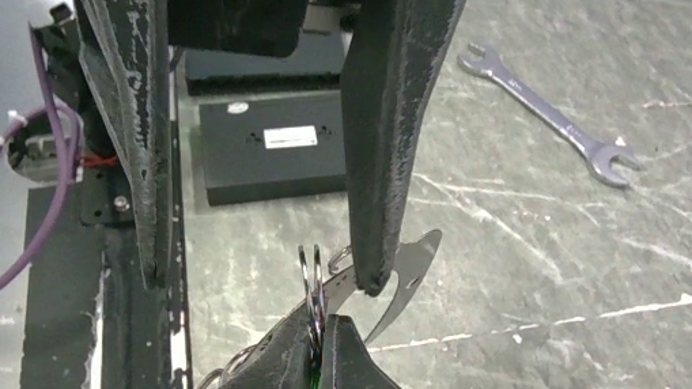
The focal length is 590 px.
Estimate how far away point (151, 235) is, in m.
0.123
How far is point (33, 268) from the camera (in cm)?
46.8
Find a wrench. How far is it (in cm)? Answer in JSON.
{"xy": [480, 63], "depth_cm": 63.3}
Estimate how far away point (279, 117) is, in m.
0.541
